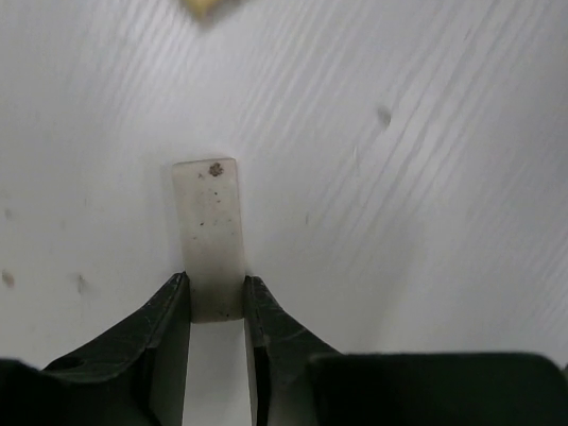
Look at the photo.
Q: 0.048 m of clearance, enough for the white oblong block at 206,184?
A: Yes.
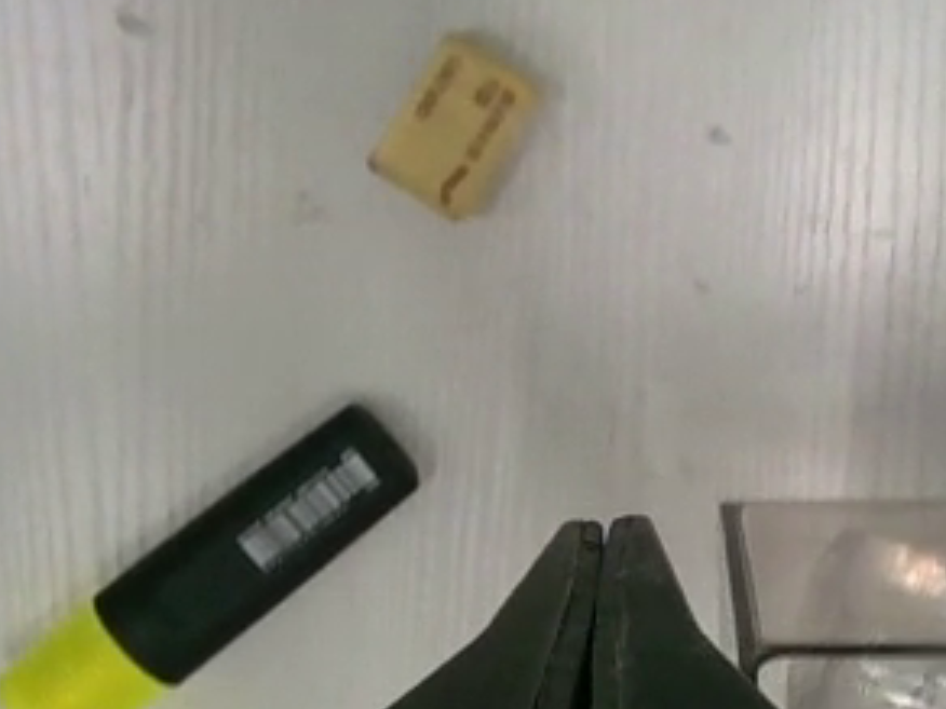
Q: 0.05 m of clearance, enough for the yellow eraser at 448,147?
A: Yes.
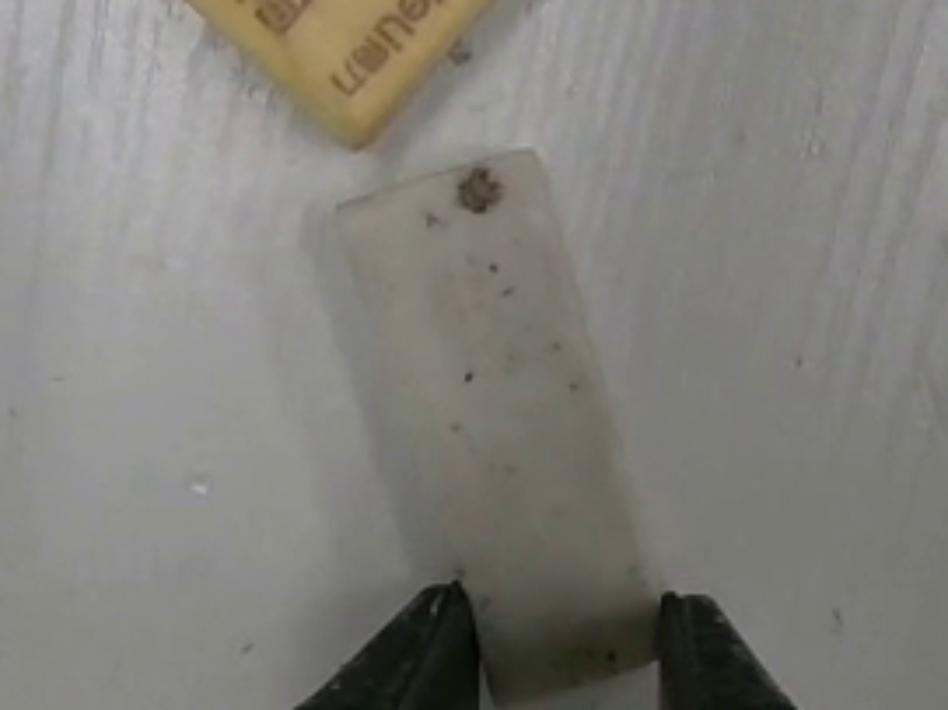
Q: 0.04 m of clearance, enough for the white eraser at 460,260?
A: Yes.
